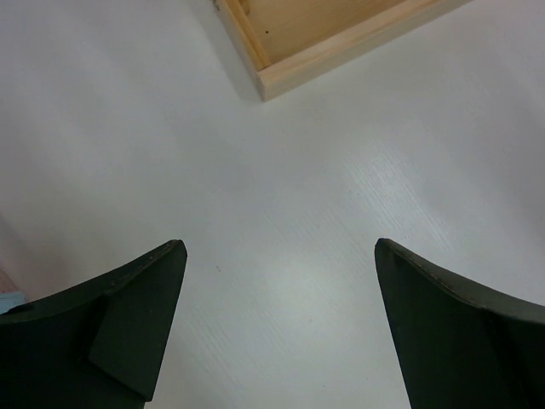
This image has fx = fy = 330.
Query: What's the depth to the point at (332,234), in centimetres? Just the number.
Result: 37.4
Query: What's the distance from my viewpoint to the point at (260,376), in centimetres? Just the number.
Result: 36.7
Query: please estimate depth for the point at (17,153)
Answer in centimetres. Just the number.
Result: 36.1
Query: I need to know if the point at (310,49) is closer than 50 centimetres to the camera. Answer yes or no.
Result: yes
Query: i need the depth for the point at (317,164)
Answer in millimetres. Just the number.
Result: 375
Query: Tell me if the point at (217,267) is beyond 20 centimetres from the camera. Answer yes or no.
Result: yes
